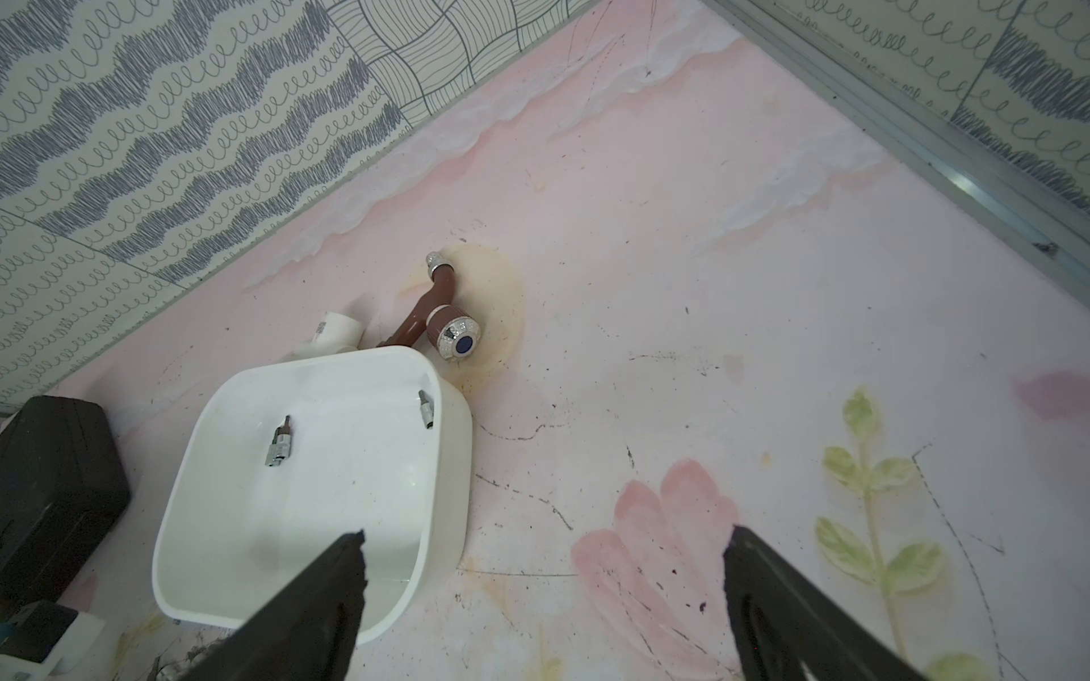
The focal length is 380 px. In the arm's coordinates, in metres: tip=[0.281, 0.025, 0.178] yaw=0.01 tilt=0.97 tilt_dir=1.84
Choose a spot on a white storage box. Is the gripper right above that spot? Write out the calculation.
White storage box: pixel (306, 507)
Where the gripper would land: (638, 541)
Error right in the picture ≈ -0.277 m
Error up in the picture ≈ 0.022 m
Picture right, in the arm's axes = (cos(yaw), sin(yaw)) = (cos(0.01), sin(0.01)) = (1.000, 0.010)
Picture up, in the arm's axes = (-sin(yaw), cos(yaw)) = (-0.010, 1.000)
Move = error right × picture right + error up × picture up = -0.277 × (1.000, 0.010) + 0.022 × (-0.010, 1.000) = (-0.277, 0.019) m
New position = tip + move = (0.281, 0.025) + (-0.277, 0.019) = (0.004, 0.044) m
Length of the move = √((-0.277)² + 0.019²) = 0.278 m
Lined up (within 0.02 m)? 0.278 ≥ 0.02, so no
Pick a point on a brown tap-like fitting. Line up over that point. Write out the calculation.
Brown tap-like fitting: pixel (440, 313)
Where the gripper would land: (638, 541)
Error right in the picture ≈ -0.134 m
Error up in the picture ≈ 0.152 m
Picture right, in the arm's axes = (cos(yaw), sin(yaw)) = (cos(0.01), sin(0.01)) = (1.000, 0.010)
Picture up, in the arm's axes = (-sin(yaw), cos(yaw)) = (-0.010, 1.000)
Move = error right × picture right + error up × picture up = -0.134 × (1.000, 0.010) + 0.152 × (-0.010, 1.000) = (-0.136, 0.151) m
New position = tip + move = (0.281, 0.025) + (-0.136, 0.151) = (0.145, 0.176) m
Length of the move = √((-0.136)² + 0.151²) = 0.203 m
Lined up already (within 0.02 m)? 0.203 ≥ 0.02, so no
